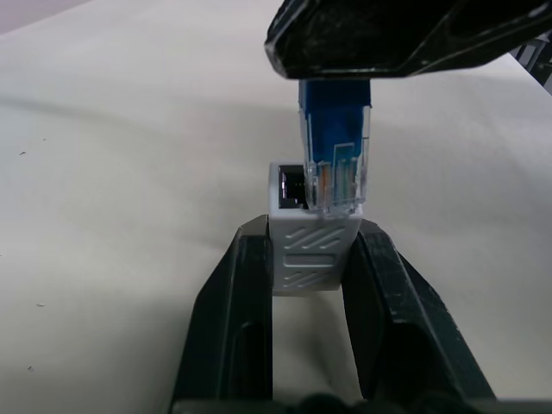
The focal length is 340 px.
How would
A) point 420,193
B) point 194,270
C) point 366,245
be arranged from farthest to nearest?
point 420,193, point 194,270, point 366,245

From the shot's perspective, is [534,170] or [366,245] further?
[534,170]

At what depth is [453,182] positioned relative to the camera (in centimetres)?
15.1

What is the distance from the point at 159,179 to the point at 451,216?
0.12m

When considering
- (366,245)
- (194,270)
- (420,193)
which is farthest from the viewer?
(420,193)

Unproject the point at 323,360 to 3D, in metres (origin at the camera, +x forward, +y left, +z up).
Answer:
(0.086, -0.012, -0.039)

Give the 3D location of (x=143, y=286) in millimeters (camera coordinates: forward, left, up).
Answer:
(100, 39, -23)

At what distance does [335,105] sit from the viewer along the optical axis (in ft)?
0.21

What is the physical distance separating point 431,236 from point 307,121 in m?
0.08

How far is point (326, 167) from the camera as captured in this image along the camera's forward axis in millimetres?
69

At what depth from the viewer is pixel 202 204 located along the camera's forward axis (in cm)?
12.8

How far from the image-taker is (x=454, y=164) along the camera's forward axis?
0.16m

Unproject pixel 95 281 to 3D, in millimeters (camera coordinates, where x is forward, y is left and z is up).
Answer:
(101, 54, -22)

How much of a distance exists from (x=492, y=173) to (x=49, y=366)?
0.604 feet

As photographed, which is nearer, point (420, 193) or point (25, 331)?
point (25, 331)

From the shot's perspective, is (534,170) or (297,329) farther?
(534,170)

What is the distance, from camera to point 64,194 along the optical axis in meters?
0.13

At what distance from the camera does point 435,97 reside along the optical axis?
214 millimetres

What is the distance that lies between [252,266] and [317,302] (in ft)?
0.11

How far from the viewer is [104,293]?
98mm

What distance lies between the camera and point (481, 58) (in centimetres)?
6.1

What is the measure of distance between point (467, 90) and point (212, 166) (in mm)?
187

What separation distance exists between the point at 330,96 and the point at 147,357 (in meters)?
0.08
